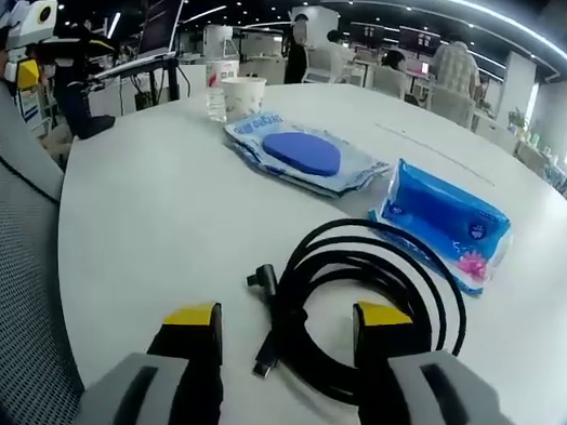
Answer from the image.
Is the wipes pack near x=303, y=154 more in the foreground than the stand near x=173, y=79? Reply YES or NO.
YES
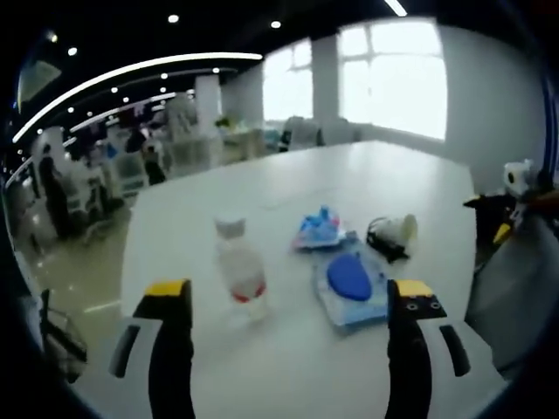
Is the crumpled blue packet near x=318, y=229 more in the foreground than the flat pale-blue pouch near x=351, y=281? Reply YES or NO.
NO
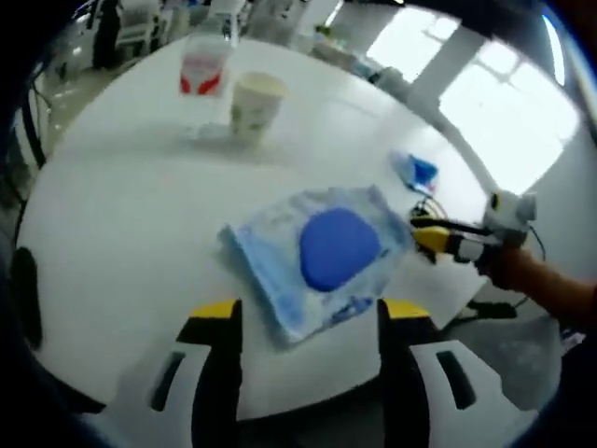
Is pixel x=187, y=122 more in the foreground than the paper cup near x=256, y=105? Reply YES or NO.
NO
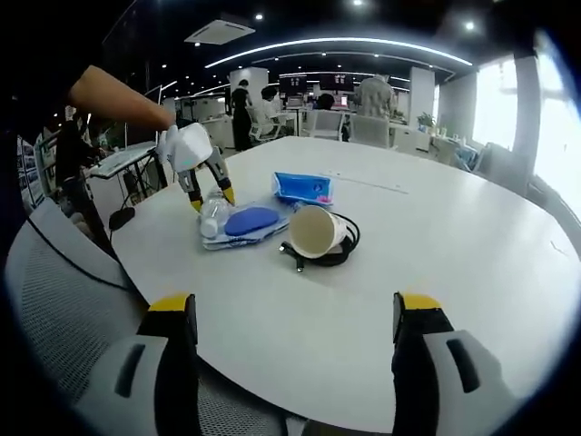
Is pixel x=159, y=251 more in the foreground than the white round worktop near x=436, y=263? Reply YES or NO.
NO
